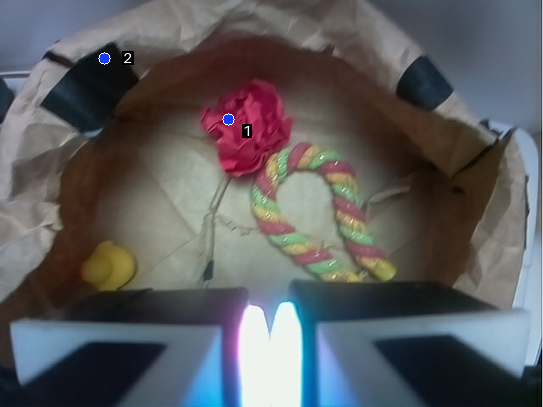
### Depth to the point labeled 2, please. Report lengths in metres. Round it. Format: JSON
{"result_m": 0.11}

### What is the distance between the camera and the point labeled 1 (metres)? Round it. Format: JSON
{"result_m": 0.17}

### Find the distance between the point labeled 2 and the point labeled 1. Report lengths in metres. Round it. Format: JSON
{"result_m": 0.08}

